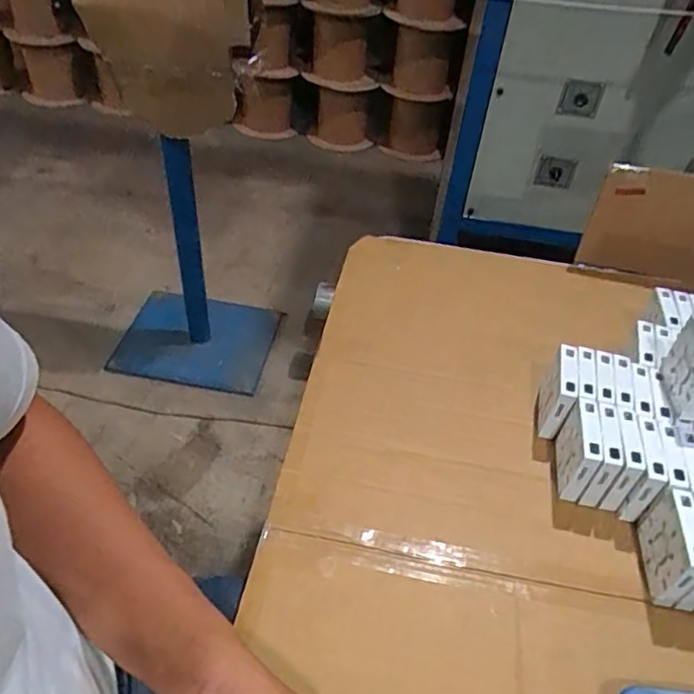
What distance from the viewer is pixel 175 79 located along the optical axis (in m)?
1.227

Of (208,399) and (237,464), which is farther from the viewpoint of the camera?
(208,399)

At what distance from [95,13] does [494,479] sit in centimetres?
112.4

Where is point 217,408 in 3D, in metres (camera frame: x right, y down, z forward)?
(-0.364, 0.174, 1.673)

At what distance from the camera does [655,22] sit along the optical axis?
1245 mm

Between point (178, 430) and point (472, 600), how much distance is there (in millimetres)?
1183

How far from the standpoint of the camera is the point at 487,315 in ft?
3.111

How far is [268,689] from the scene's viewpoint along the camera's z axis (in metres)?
0.336

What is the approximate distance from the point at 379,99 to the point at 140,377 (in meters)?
1.761

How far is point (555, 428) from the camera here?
2.385 feet

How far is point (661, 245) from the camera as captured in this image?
3.507 feet

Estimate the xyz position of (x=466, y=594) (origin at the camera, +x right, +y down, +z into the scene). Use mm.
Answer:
(121, 252, 599)

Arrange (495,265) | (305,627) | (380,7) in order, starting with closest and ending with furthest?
1. (305,627)
2. (495,265)
3. (380,7)

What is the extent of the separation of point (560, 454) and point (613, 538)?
0.109 meters

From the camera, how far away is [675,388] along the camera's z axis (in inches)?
27.00

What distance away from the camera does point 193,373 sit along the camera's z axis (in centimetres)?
176.8

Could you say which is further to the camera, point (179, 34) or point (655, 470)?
point (179, 34)

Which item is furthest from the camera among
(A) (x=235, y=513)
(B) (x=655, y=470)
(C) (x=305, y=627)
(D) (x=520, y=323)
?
(A) (x=235, y=513)

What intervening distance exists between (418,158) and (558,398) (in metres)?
2.238

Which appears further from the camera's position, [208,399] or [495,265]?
[208,399]

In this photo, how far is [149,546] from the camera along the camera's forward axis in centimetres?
39.9

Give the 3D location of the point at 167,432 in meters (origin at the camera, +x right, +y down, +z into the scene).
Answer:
(-0.488, 0.233, 1.617)

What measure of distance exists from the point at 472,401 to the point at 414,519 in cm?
20.1
